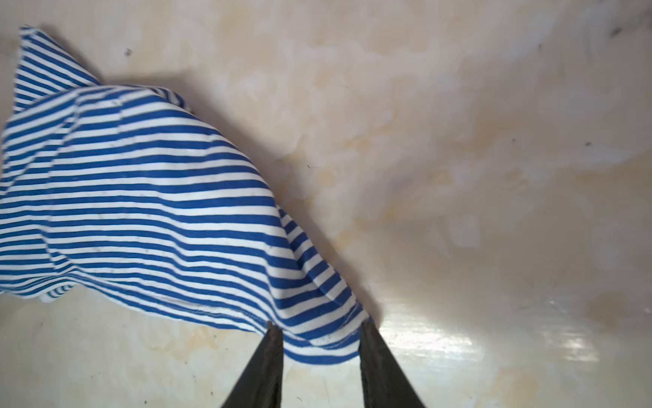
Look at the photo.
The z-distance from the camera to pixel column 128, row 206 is 18.4 cm.
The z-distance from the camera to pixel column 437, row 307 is 12.8 cm.
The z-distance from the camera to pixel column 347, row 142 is 14.1 cm.
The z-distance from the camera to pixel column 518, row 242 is 11.3 cm.
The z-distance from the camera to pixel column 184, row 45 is 18.7 cm.
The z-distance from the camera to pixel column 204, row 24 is 17.9 cm.
